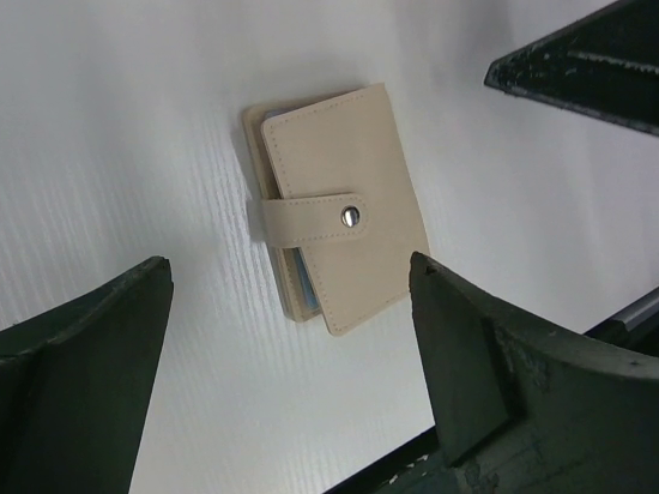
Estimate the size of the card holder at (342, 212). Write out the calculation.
Physical span ~ 11.1 cm
Edges: (314, 99), (365, 320)
Span in pixels = sqrt((365 - 314)**2 + (320 - 99)**2) = 227 px
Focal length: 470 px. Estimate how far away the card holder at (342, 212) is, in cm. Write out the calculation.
Depth = focal length * physical span / span in pixels = 470 * 11.1 / 227 = 23.0 cm
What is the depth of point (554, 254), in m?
0.311
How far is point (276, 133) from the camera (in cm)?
21.0
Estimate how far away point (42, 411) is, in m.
0.073
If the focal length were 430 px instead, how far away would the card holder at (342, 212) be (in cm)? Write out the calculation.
Depth = focal length * physical span / span in pixels = 430 * 11.1 / 227 = 21.0 cm
